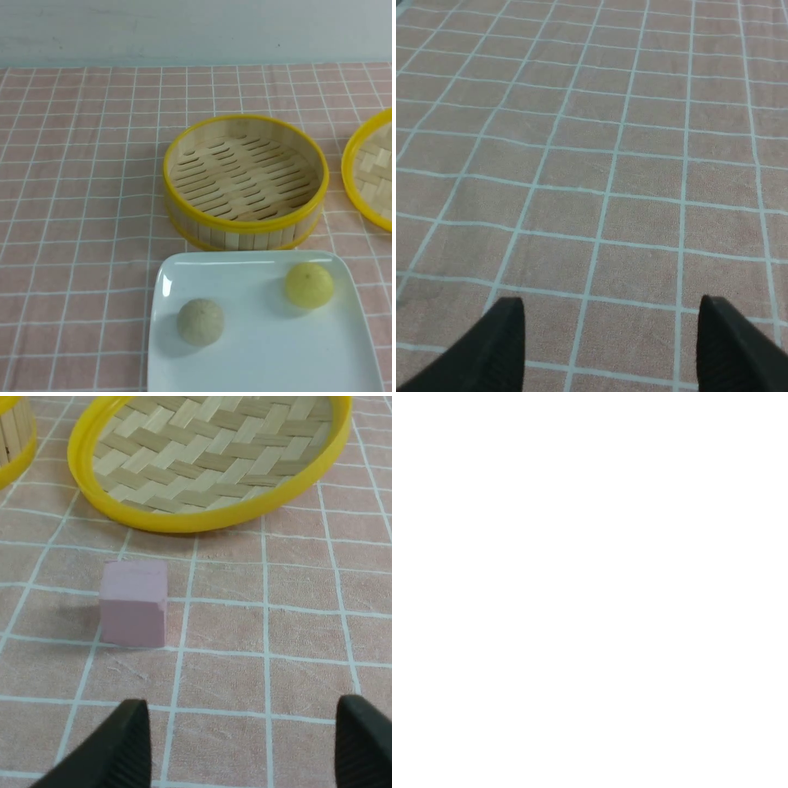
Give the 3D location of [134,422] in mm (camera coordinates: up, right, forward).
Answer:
(149, -54, 456)

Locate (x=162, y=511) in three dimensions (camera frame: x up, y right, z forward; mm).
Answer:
(59, -24, 373)

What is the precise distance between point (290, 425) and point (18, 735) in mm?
295

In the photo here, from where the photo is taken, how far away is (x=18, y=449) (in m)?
0.41

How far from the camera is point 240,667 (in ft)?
0.91

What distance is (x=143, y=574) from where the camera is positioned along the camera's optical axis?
28.0 centimetres

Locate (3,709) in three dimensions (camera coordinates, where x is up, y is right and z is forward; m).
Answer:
(-0.058, -0.094, 0.255)

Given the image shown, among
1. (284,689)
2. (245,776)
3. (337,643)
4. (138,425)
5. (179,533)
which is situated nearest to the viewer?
(245,776)

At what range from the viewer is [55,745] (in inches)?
9.50

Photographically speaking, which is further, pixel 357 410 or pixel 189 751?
pixel 357 410

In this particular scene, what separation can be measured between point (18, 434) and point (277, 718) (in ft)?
0.99

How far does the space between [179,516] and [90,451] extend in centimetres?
13.3

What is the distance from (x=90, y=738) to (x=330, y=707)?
0.19 m

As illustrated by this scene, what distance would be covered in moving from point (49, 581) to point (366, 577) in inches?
8.14

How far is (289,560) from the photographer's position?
350mm

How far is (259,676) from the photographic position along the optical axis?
0.27 m

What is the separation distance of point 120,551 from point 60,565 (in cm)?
4.0

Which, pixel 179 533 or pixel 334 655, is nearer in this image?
pixel 334 655

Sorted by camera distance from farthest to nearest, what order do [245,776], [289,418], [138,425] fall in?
1. [138,425]
2. [289,418]
3. [245,776]

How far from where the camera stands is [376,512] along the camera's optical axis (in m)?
0.40

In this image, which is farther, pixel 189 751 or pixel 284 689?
pixel 284 689

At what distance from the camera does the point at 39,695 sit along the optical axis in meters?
0.26

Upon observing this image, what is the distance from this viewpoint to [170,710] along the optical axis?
0.843 ft
